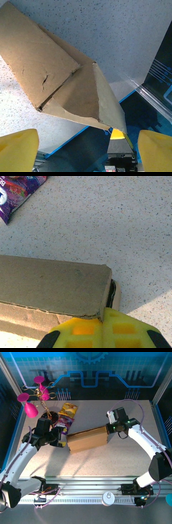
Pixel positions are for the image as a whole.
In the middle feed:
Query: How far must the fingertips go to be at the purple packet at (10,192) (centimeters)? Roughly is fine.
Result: The gap is 34 cm.
